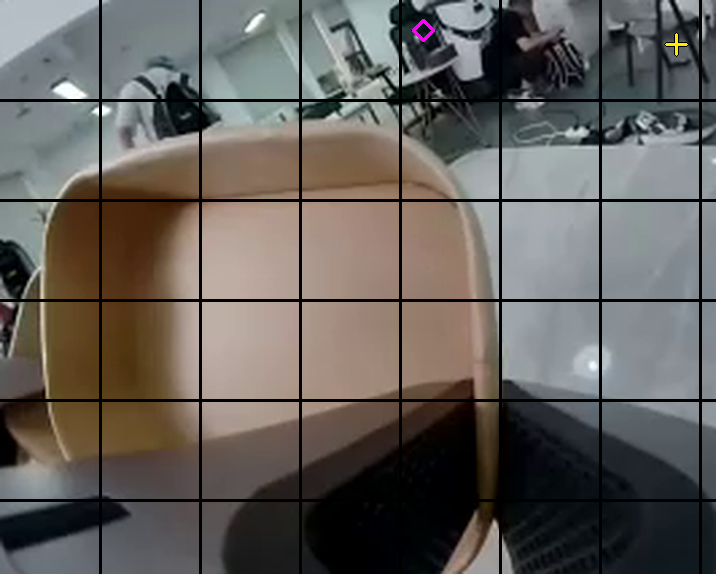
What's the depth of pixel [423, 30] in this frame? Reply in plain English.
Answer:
It's about 10.3ft away.
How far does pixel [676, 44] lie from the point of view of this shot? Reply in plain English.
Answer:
I'd estimate 6.8ft.
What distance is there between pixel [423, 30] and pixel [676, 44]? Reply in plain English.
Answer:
approx 7.2ft
